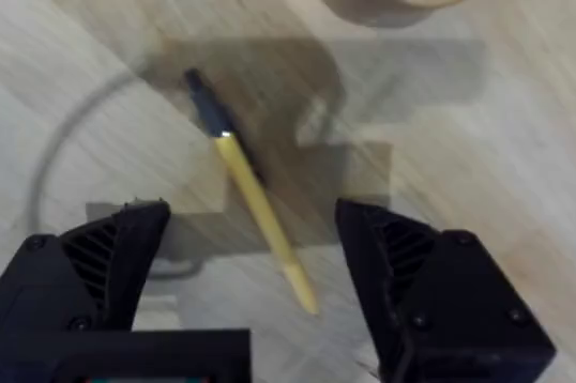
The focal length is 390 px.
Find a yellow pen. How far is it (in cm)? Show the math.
Location: (256, 215)
Edges: (189, 71), (317, 306)
Size in pixels = √((317 − 189)² + (306 − 71)²) = 268 px
True size ≈ 13.9 cm
Depth = focal length × true size ÷ size in pixels = 390 × 13.9 ÷ 268 = 20.2 cm
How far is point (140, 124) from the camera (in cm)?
18.2
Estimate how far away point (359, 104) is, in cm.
18.5
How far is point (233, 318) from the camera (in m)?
0.22
